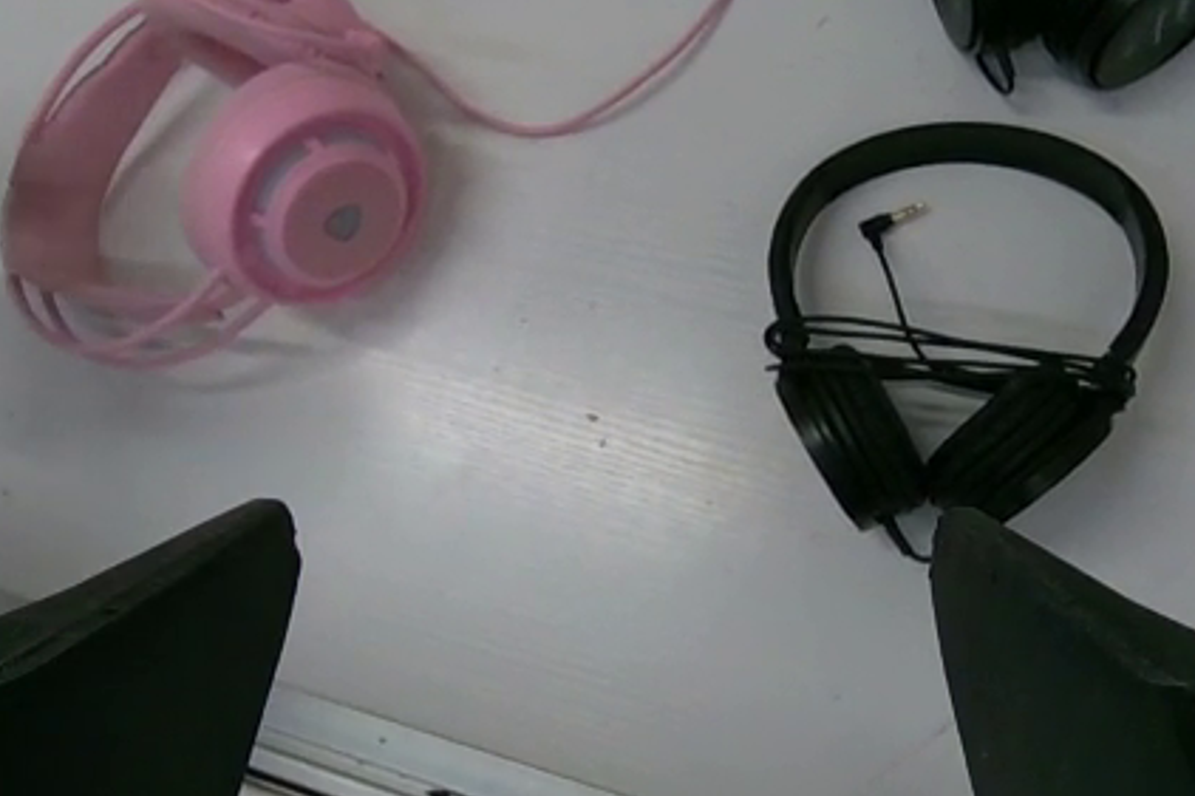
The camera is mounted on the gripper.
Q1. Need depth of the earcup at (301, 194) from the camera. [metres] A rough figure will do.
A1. 0.44 m.

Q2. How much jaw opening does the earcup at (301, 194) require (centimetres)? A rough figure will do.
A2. 9 cm.

